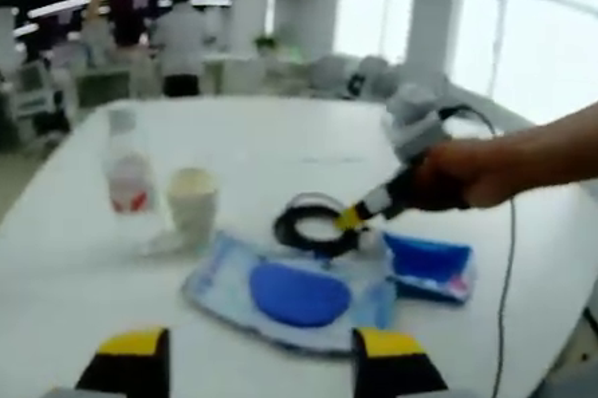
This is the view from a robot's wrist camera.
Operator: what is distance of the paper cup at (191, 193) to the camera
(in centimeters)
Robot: 30.9 centimeters
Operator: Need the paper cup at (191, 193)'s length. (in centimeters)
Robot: 9.3 centimeters
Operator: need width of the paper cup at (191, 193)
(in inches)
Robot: 2.1 inches
